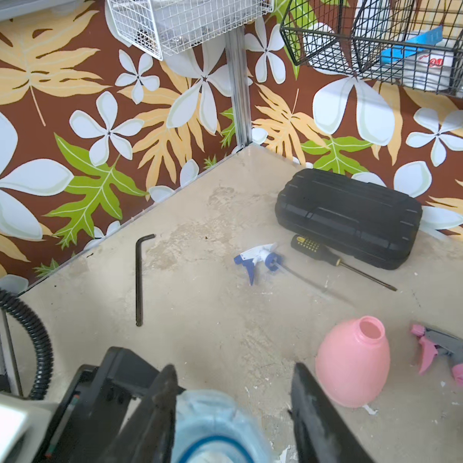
finger-to-pink bottle at pixel column 352, row 361 gap: 244mm
